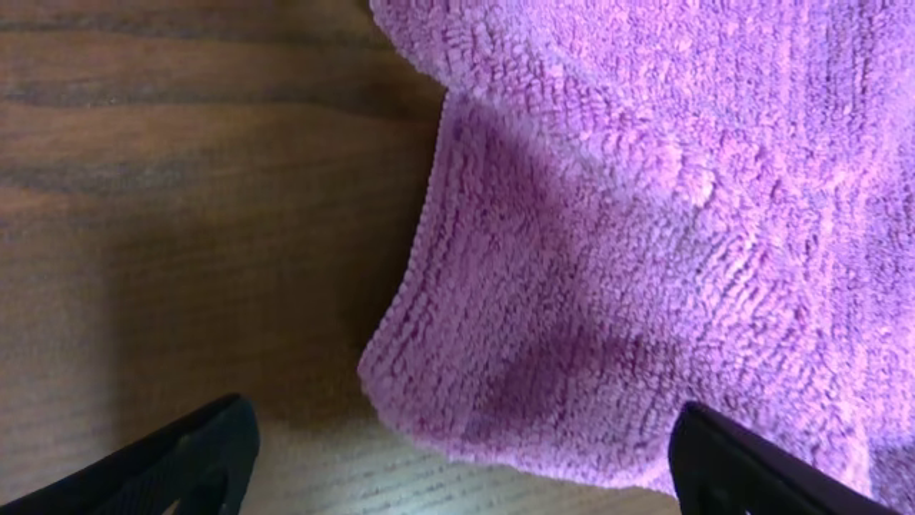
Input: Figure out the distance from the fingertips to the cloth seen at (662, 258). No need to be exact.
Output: approximately 7 centimetres
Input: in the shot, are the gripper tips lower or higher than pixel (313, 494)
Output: higher
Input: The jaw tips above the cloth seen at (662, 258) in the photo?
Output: no
